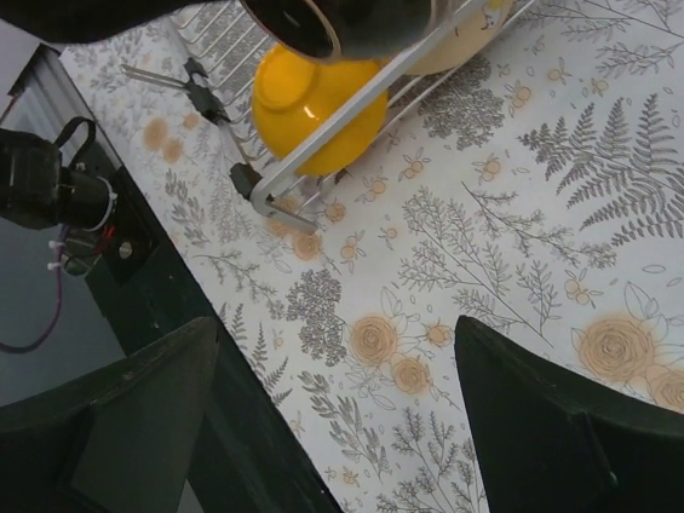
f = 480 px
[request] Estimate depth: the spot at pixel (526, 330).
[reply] 33.2 centimeters.
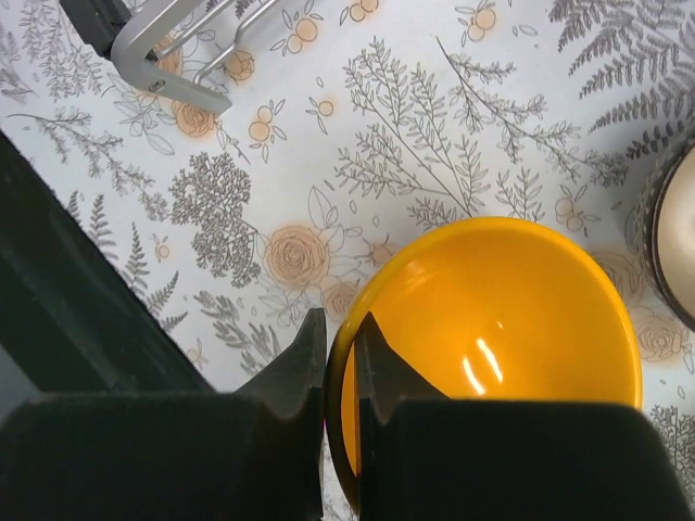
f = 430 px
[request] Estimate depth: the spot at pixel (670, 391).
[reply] 23.2 centimeters.
